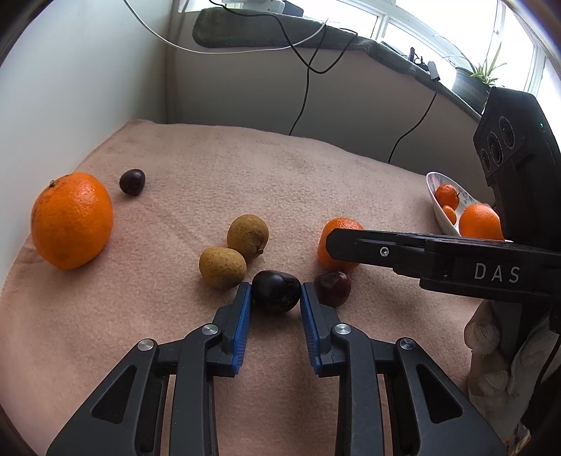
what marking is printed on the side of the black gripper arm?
white lettering
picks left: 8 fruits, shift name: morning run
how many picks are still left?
there are 8 fruits left to pick.
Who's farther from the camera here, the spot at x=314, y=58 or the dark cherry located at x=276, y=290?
The spot at x=314, y=58.
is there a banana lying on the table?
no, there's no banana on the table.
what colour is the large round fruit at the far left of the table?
orange
